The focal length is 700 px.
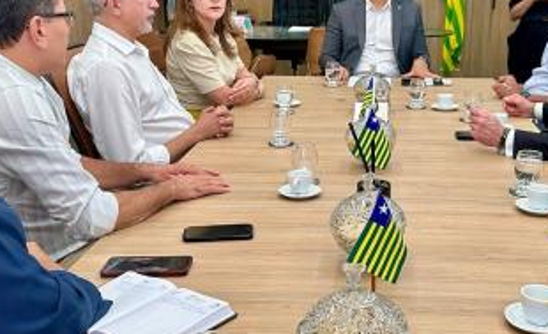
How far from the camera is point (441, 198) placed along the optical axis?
1925mm

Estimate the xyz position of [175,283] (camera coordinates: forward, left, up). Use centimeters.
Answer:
(147, 20, -24)

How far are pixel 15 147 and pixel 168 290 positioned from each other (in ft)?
2.57

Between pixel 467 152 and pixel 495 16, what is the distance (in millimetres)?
6657

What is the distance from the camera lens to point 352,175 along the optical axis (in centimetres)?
216

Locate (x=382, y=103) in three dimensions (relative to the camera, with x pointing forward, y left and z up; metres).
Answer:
(2.79, -0.44, 0.26)

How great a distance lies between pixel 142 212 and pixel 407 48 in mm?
3116

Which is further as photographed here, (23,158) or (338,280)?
(23,158)

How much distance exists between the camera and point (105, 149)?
2.66 meters

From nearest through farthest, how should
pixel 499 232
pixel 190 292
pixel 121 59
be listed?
1. pixel 190 292
2. pixel 499 232
3. pixel 121 59

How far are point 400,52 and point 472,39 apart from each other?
4447 mm

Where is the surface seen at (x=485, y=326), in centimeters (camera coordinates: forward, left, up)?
(123, -38, -29)

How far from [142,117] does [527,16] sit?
13.2 ft

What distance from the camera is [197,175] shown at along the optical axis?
2073 millimetres

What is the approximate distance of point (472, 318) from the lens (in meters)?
1.26

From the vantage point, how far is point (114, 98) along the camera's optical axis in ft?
8.46

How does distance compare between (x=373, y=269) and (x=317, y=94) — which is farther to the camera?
(x=317, y=94)

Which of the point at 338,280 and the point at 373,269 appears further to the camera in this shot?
the point at 338,280

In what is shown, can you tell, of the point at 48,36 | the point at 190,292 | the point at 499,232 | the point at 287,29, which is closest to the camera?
the point at 190,292

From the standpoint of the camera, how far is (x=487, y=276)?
56.1 inches

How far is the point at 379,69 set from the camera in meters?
4.58

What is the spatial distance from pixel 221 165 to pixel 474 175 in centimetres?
83

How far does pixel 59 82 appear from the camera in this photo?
2678mm
